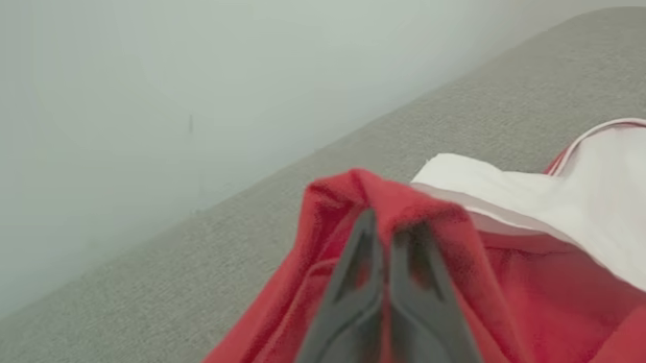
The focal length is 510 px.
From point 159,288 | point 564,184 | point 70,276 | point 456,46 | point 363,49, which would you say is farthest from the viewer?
point 456,46

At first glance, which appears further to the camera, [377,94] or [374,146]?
[377,94]

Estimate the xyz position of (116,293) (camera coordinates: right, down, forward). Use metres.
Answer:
(-0.111, 0.061, 0.284)

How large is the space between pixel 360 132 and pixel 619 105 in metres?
0.194

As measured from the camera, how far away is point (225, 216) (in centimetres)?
33.3

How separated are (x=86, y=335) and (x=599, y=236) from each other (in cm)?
24.6

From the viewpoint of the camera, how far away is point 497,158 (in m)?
0.321

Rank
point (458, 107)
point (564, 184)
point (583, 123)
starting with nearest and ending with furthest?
point (564, 184)
point (583, 123)
point (458, 107)

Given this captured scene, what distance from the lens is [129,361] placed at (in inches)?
9.23

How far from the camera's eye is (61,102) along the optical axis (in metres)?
0.422

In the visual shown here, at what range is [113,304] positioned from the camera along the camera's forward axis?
0.276 m

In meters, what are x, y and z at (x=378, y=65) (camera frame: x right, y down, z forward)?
(0.064, -0.130, 0.568)

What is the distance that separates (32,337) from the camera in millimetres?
266

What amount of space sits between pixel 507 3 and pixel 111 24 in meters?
0.469

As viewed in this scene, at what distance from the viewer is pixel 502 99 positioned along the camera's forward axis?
0.396 m

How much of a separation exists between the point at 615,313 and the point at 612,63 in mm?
303

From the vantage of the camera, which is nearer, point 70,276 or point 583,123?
point 583,123

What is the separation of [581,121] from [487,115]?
6.8cm

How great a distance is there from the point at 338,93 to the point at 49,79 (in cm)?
26.7

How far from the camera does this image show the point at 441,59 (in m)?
0.615

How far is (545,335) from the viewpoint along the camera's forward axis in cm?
20.0

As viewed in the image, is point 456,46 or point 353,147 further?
point 456,46

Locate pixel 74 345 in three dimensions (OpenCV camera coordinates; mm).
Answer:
(-119, 80, 253)
